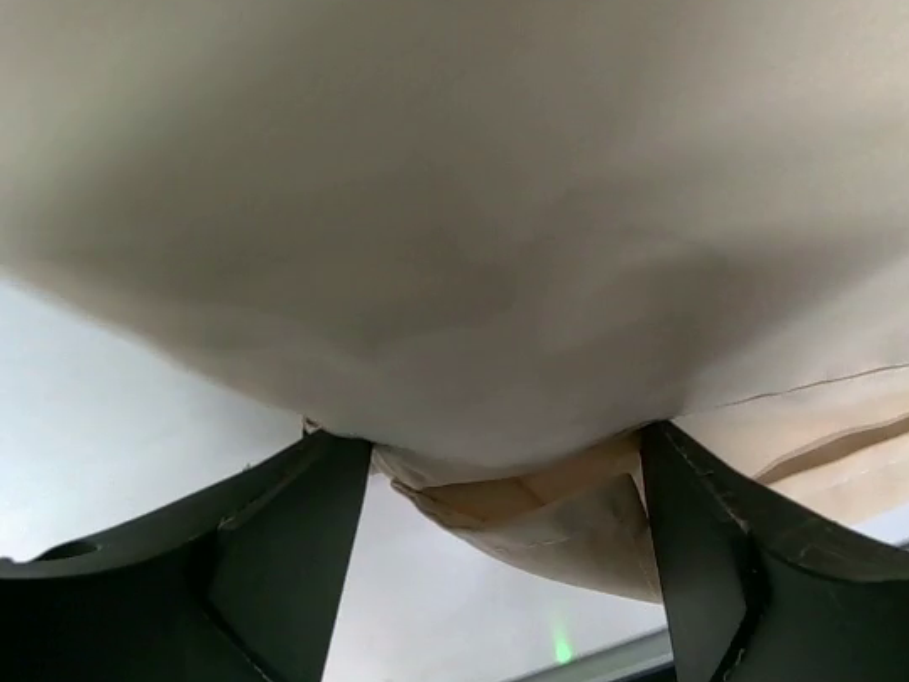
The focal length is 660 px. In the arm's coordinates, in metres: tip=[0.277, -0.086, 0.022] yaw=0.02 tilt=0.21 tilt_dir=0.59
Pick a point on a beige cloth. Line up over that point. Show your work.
Beige cloth: at (539, 201)
Where the gripper would land: (502, 432)
Gap right in the picture ≈ 0.009 m
Gap up in the picture ≈ 0.056 m
Picture right, in the arm's axes = (cos(yaw), sin(yaw)) = (cos(0.02), sin(0.02)) = (1.000, 0.020)
Picture up, in the arm's axes = (-sin(yaw), cos(yaw)) = (-0.020, 1.000)
Move = gap right × picture right + gap up × picture up = 0.009 × (1.000, 0.020) + 0.056 × (-0.020, 1.000) = (0.008, 0.056) m
New position = tip + move = (0.277, -0.086) + (0.008, 0.056) = (0.285, -0.030) m
Length of the move = √(0.008² + 0.056²) = 0.057 m
Lined up before moving (within 0.02 m)? 0.057 ≥ 0.02, so no
